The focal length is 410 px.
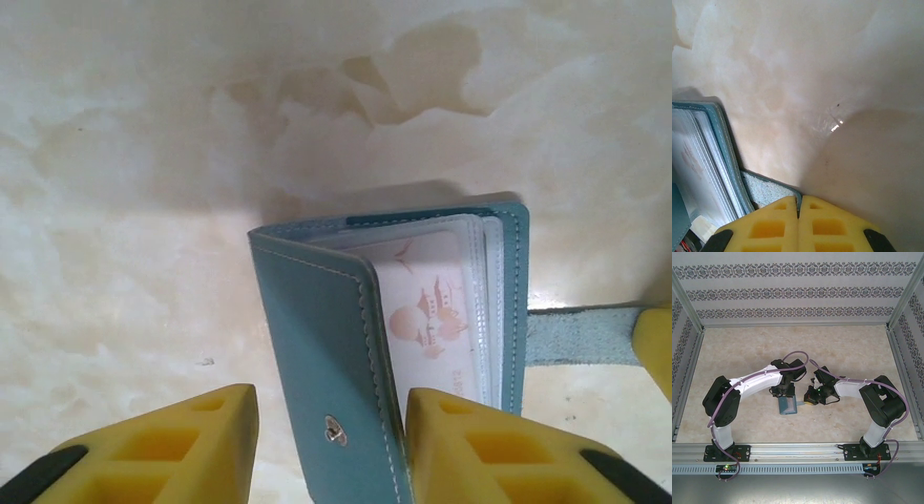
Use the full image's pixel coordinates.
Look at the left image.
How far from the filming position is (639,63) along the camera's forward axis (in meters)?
0.117

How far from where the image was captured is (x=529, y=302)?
0.472ft

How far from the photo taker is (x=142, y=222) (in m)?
0.147

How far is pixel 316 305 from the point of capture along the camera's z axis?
10.2 cm

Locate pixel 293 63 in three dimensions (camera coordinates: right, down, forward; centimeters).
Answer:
(-1.1, -5.8, 12.5)

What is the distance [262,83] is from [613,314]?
14.1cm

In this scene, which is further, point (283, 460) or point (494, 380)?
point (283, 460)

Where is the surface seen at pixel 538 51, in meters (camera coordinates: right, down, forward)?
(0.060, -0.059, 0.118)

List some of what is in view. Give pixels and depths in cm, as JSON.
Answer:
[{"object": "teal card holder", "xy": [314, 325], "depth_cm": 10.6}, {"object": "pink-printed credit card", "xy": [425, 306], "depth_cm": 12.8}]

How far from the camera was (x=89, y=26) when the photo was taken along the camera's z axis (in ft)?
0.413

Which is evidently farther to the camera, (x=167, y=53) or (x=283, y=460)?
(x=283, y=460)

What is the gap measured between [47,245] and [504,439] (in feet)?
0.534

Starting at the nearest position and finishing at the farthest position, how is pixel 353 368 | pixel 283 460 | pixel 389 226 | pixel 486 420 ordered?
pixel 486 420
pixel 353 368
pixel 389 226
pixel 283 460

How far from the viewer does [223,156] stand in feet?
0.447

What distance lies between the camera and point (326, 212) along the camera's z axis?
14.0cm

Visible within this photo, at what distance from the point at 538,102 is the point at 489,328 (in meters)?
0.071

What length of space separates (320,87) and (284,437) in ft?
0.453

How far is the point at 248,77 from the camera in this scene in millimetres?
127
